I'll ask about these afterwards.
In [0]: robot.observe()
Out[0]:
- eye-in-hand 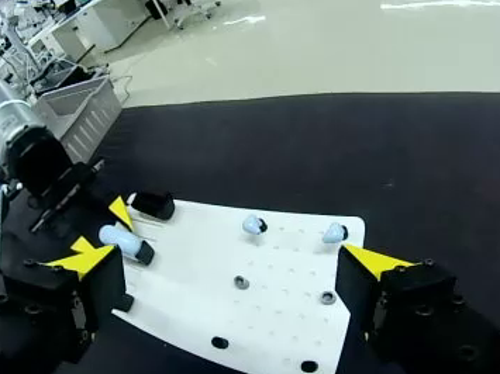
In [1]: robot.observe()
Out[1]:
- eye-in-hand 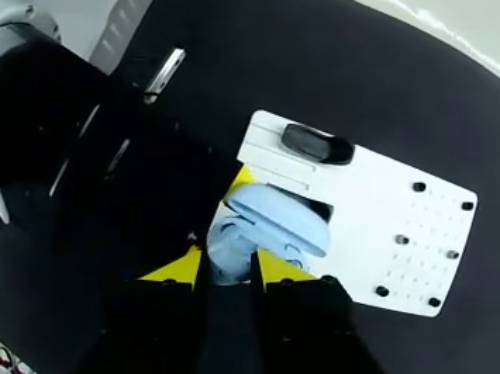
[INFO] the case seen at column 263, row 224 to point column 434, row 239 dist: 11in.
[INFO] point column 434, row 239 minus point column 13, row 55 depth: 9in.
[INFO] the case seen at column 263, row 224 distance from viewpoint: 5in.
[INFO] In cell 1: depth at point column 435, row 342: 12in.
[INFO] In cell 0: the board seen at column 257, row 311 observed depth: 10in.
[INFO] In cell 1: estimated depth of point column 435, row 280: 12in.
